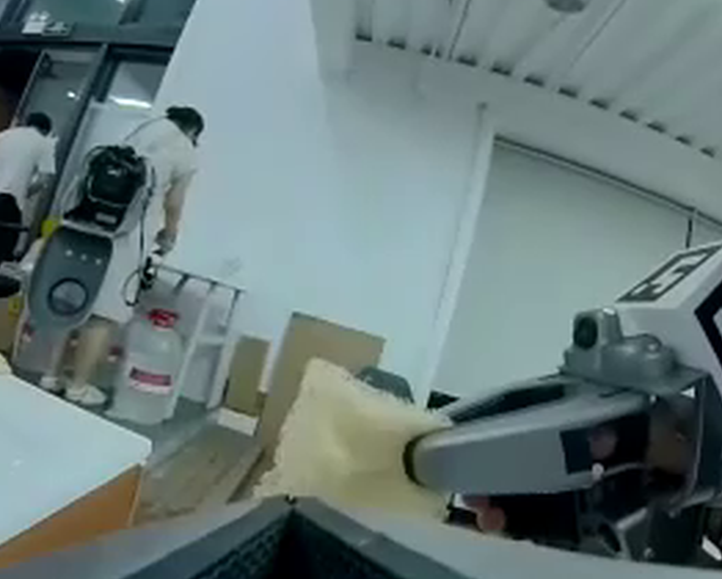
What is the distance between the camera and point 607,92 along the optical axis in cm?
250.9

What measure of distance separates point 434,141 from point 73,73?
3342mm

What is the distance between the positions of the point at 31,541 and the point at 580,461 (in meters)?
0.457

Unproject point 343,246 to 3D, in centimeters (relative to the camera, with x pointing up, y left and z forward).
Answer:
(27.7, 11.2, 267.4)

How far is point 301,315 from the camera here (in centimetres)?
262.4

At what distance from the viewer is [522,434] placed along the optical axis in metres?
0.173

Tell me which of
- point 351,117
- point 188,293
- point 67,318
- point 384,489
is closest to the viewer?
point 384,489

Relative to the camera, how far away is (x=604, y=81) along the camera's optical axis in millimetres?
2404

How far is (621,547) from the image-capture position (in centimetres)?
18.4

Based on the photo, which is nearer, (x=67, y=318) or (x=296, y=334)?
(x=67, y=318)

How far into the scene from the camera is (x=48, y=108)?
9.967 feet

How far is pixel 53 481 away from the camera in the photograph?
1.179ft

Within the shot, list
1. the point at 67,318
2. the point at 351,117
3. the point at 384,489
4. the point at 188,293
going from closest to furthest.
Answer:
the point at 384,489
the point at 67,318
the point at 188,293
the point at 351,117

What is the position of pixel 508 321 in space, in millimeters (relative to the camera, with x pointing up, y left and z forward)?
(-207, -982, 2747)

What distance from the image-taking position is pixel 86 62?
3.076 meters

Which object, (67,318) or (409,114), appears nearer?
(67,318)

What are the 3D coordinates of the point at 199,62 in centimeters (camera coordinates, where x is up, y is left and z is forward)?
(172.2, 115.3, 272.9)

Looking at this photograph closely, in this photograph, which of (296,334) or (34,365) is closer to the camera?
(34,365)

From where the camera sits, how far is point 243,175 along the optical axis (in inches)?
105.26

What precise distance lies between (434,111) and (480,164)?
48.0 centimetres

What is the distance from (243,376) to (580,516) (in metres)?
2.515

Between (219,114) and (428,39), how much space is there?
1.515 m

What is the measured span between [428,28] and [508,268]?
1634 millimetres
